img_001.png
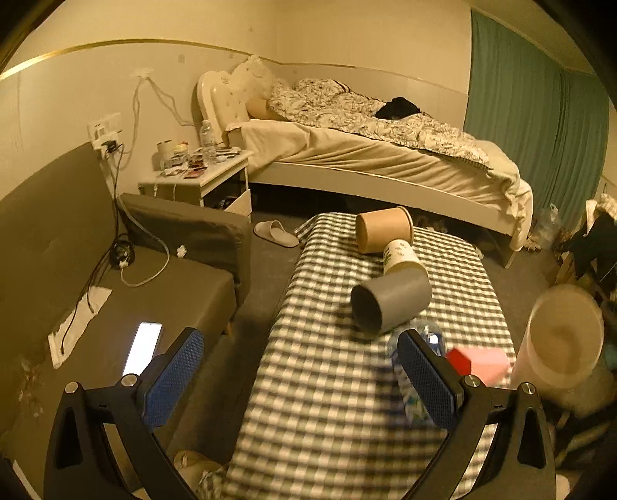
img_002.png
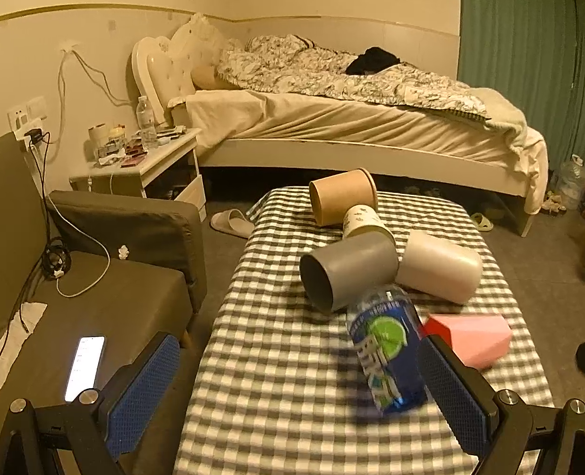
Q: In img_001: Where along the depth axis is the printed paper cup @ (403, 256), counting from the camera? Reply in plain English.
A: Its depth is about 33.1 centimeters.
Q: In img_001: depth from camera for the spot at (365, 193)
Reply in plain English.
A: About 122.9 centimeters.
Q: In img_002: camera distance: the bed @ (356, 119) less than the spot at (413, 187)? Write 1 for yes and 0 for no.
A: 1
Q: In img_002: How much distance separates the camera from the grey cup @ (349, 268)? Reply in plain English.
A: 29.6 centimeters, roughly.
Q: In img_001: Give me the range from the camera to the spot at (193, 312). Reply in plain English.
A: Approximately 55.8 centimeters.
